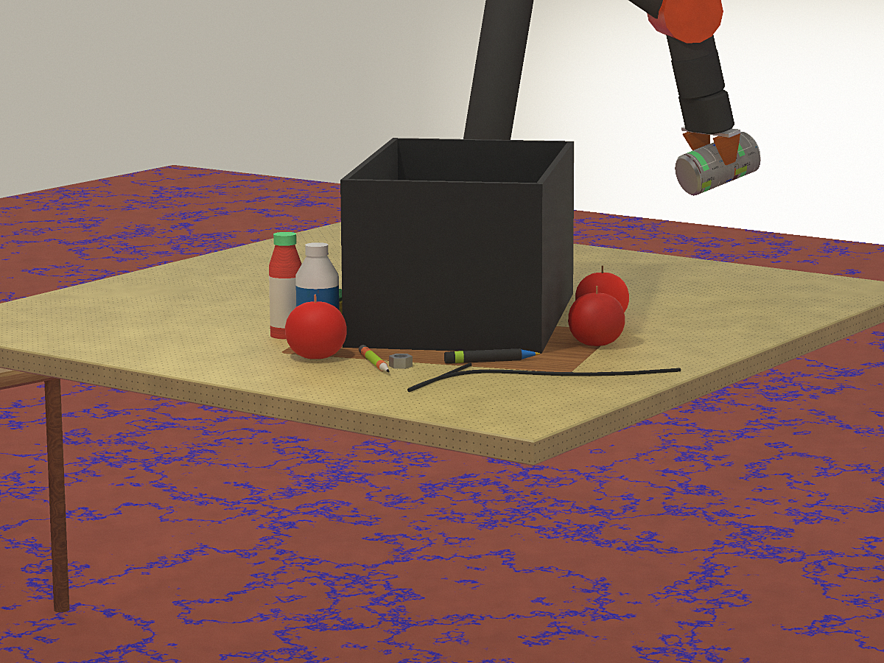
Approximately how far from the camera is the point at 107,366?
3.110m

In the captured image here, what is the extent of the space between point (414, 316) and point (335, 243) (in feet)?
2.505

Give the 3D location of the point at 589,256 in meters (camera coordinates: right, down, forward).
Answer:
(0.228, -0.115, 3.796)

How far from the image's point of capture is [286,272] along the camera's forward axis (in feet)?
10.595

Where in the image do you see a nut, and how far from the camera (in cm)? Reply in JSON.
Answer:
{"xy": [401, 361], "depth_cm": 308.0}

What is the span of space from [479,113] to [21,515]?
174.3 centimetres

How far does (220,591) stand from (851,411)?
188.1 cm

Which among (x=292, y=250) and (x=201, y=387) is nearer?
(x=201, y=387)

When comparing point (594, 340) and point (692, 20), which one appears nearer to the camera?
point (594, 340)

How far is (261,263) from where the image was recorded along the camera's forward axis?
3758 millimetres

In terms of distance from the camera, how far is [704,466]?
17.472ft

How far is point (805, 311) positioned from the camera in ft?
11.145

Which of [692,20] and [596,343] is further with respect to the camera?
[692,20]

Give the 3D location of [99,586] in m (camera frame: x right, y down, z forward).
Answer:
(-0.634, 0.472, 4.555)

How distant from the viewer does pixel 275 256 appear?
323.5 cm

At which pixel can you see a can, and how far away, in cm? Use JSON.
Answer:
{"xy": [712, 168], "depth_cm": 375.8}

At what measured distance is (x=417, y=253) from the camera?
3.155 metres

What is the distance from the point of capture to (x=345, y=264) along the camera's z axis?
10.411 feet

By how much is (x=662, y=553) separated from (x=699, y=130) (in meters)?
1.212
